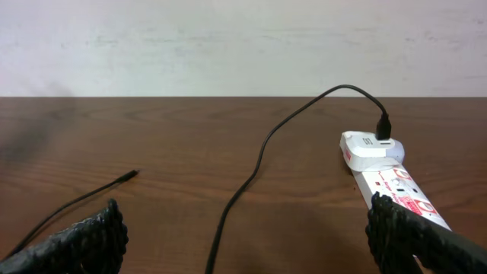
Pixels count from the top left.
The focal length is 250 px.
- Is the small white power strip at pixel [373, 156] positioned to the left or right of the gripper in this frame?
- Right, I think.
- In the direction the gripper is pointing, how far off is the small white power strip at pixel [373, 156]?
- It's 202 mm.
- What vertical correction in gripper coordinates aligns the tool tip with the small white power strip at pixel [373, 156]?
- Shift 82 mm down.
